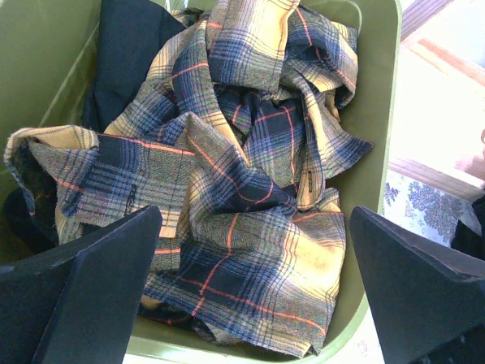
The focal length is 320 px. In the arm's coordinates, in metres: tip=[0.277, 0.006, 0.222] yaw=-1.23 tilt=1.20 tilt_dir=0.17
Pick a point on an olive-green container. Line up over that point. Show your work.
Olive-green container: pixel (49, 10)
Spot straight below the gripper: (214, 229)
Gap right in the picture ≈ -0.120 m
Gap up in the picture ≈ 0.146 m
Picture right, in the arm's axes = (cos(yaw), sin(yaw)) = (cos(-1.23), sin(-1.23)) = (0.334, -0.942)
Picture up, in the arm's axes = (-sin(yaw), cos(yaw)) = (0.942, 0.334)
Move = gap right · picture right + gap up · picture up = -0.120 · (0.334, -0.942) + 0.146 · (0.942, 0.334) = (0.097, 0.162) m
Goal = tip + move = (0.277, 0.006) + (0.097, 0.162) = (0.374, 0.168) m
Length of the move = √(0.097² + 0.162²) = 0.189 m
Already lined up (within 0.02 m)? 0.189 ≥ 0.02, so no
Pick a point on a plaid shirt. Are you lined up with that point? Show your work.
Plaid shirt: pixel (230, 140)
Spot straight below the gripper: (214, 229)
Gap right in the picture ≈ 0.004 m
Gap up in the picture ≈ 0.060 m
Picture right, in the arm's axes = (cos(yaw), sin(yaw)) = (cos(-1.23), sin(-1.23)) = (0.334, -0.942)
Picture up, in the arm's axes = (-sin(yaw), cos(yaw)) = (0.942, 0.334)
Move = gap right · picture right + gap up · picture up = 0.004 · (0.334, -0.942) + 0.060 · (0.942, 0.334) = (0.058, 0.016) m
Goal = tip + move = (0.277, 0.006) + (0.058, 0.016) = (0.335, 0.022) m
Length of the move = √(0.058² + 0.016²) = 0.060 m
Lined up (within 0.02 m)? 0.060 ≥ 0.02, so no
